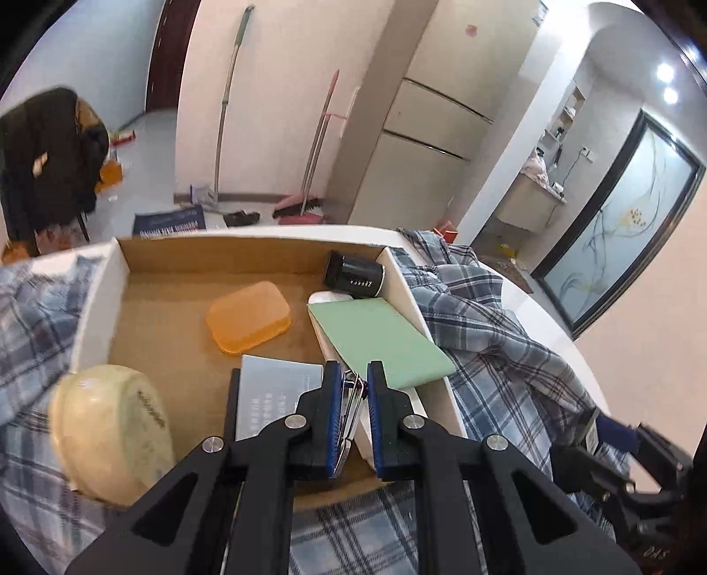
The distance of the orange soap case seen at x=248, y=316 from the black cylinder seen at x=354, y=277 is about 0.087 meters.
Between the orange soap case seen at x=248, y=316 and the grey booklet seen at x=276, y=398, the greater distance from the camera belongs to the orange soap case.
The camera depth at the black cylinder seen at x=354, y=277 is 0.215 meters.
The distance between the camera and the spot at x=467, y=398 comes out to 0.220 meters.
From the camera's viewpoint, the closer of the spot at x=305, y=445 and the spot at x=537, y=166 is the spot at x=305, y=445.
